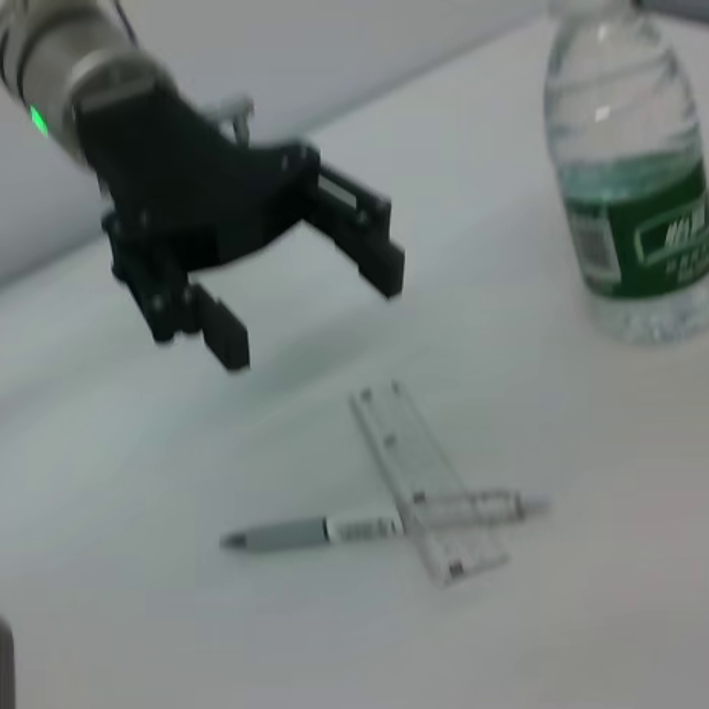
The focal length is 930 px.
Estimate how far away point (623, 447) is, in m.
0.394
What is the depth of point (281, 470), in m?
0.470
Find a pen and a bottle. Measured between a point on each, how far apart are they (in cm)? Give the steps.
Pen: at (484, 507), depth ≈ 39.0 cm
Bottle: at (620, 114), depth ≈ 37.7 cm
Gap across the image ≈ 16.8 cm
Depth gap = 39.0 − 37.7 = 1.3 cm
Total distance = √(gap across the image² + depth gap²) = √(16.8² + 1.3²) = 16.9 cm
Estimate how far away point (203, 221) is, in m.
0.351
